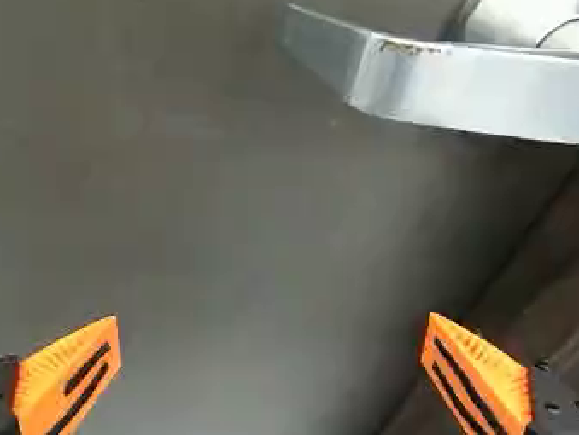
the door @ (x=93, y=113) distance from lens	145 millimetres.
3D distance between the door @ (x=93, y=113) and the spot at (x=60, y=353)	88 millimetres.
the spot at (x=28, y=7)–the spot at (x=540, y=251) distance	262 millimetres.
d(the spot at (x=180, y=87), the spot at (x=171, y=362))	166 millimetres.
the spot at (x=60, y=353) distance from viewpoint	138 millimetres.
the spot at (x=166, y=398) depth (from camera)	260 millimetres.
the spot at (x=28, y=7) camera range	122 millimetres.
